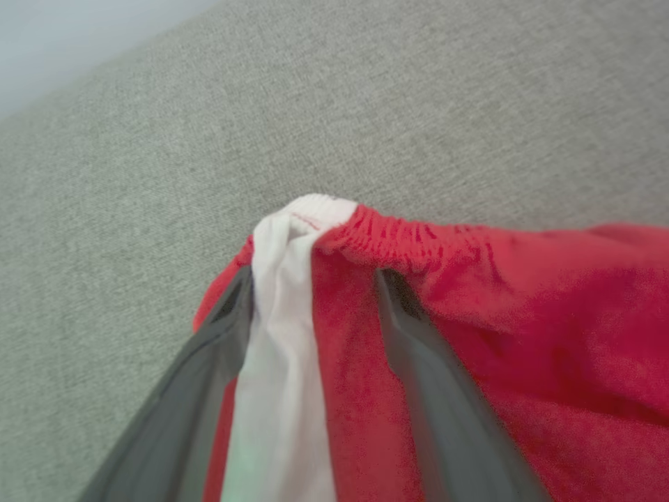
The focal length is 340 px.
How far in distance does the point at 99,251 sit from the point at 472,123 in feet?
0.459

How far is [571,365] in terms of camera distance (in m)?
0.093

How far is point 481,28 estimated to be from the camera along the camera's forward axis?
13.1 cm

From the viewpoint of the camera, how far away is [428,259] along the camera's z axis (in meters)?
0.100

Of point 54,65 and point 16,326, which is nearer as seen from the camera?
point 16,326

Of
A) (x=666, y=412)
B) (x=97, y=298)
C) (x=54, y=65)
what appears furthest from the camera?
(x=54, y=65)

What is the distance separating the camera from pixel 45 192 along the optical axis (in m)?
0.130

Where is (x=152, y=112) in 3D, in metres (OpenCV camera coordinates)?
(-0.076, -0.058, 0.137)

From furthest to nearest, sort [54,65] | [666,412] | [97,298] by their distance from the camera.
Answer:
[54,65], [97,298], [666,412]

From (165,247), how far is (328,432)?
0.082 meters

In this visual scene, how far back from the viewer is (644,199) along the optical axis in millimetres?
105

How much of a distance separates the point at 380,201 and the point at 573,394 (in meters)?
0.077

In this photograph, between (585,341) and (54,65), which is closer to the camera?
(585,341)

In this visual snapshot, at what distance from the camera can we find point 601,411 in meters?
0.090

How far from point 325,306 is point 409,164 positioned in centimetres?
5.5

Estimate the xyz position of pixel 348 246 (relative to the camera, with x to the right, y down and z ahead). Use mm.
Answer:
(4, -1, 104)

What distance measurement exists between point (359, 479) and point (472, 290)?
0.207 feet

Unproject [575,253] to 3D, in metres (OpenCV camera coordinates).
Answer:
(0.067, 0.001, 0.096)

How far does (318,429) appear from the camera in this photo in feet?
0.315

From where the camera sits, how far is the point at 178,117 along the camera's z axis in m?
0.134

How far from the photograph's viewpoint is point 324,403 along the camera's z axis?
98mm

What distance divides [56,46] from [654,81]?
367mm

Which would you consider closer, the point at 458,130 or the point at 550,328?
the point at 550,328
